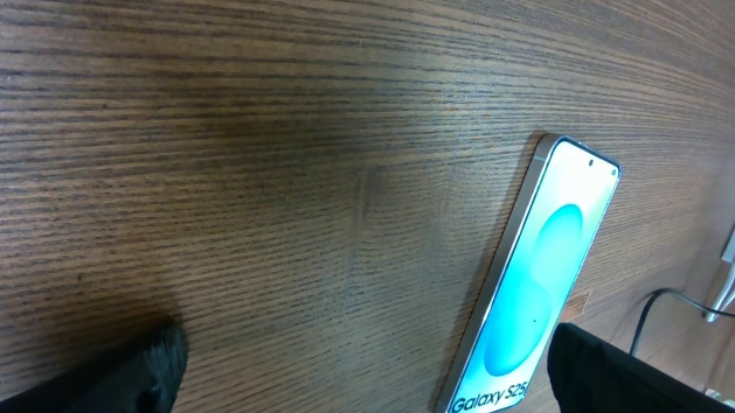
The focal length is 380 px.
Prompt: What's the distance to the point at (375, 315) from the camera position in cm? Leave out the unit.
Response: 13.8

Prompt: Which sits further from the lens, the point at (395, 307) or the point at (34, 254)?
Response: point at (395, 307)

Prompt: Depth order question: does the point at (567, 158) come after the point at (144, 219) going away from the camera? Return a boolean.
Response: true

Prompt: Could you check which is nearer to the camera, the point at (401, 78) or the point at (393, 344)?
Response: point at (401, 78)

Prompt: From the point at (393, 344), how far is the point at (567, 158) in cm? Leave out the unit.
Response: 10.8

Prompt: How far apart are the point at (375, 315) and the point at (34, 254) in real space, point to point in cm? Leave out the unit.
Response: 9.8

